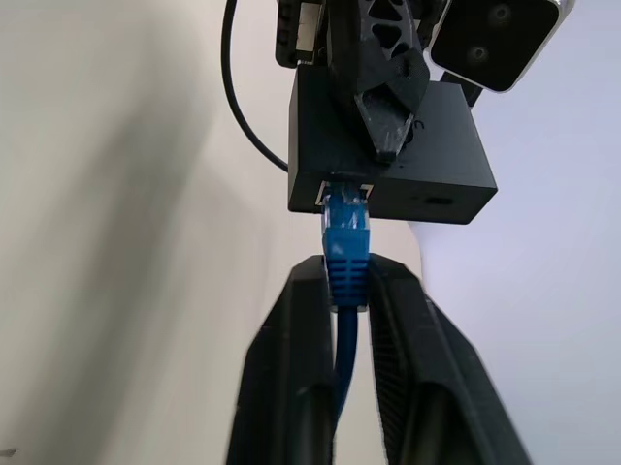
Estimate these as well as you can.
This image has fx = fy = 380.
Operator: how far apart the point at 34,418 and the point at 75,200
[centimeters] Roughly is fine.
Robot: about 10 cm
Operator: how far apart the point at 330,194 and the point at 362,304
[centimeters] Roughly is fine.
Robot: about 3 cm
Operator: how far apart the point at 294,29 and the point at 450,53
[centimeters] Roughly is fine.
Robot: about 7 cm
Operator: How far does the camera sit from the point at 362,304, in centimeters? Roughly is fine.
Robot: about 9 cm
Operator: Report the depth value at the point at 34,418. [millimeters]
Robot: about 148 mm
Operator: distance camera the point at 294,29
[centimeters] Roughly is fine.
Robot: about 15 cm
